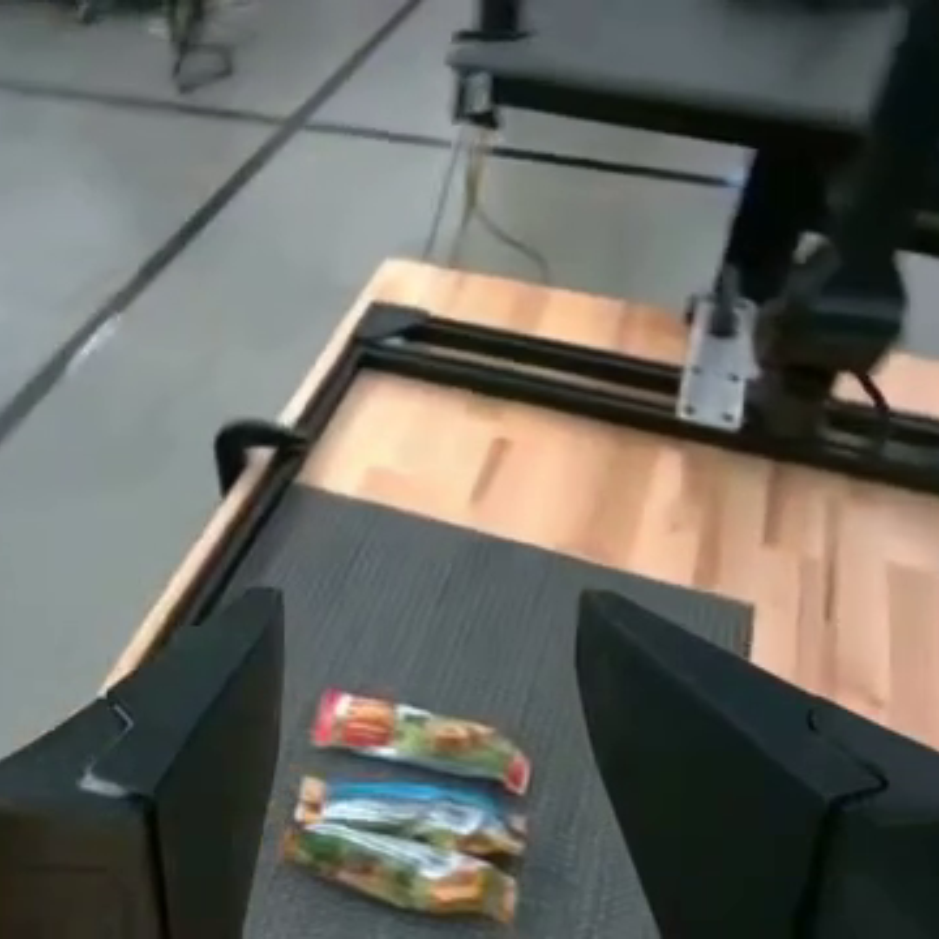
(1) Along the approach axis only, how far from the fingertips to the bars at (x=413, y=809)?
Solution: Depth-wise, along the approach, the bars at (x=413, y=809) lies in front of the fingers by 0.295 m.
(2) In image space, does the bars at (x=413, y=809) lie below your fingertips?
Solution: Yes.
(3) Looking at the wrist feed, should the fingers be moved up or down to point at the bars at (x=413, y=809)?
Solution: For the jaws to point directly at the bars at (x=413, y=809), the camera frame direction is down.
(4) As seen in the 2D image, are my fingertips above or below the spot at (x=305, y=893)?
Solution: In the 2D image, the fingertips are above the spot at (x=305, y=893).
